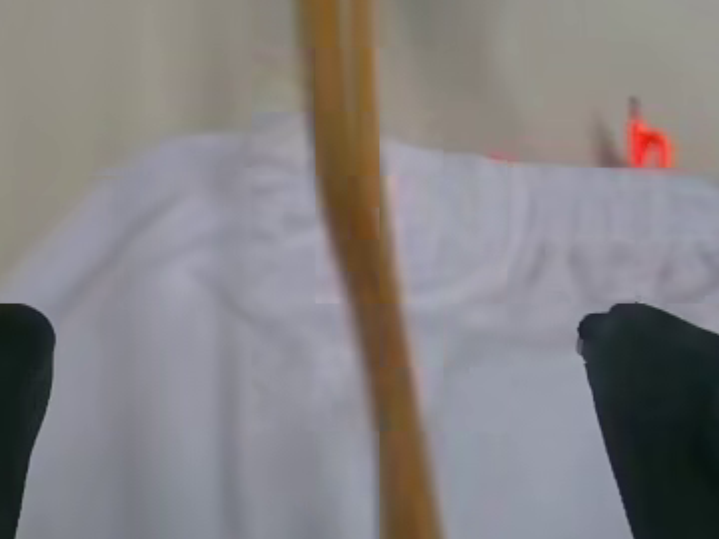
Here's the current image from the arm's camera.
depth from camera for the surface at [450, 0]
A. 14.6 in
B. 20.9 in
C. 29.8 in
A
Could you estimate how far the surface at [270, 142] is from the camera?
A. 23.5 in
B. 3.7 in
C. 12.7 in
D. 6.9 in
C
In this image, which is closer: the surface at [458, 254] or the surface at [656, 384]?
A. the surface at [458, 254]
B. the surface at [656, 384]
B
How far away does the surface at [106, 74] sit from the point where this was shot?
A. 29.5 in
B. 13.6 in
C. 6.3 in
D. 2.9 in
B
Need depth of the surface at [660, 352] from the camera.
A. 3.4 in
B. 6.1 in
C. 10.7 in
A
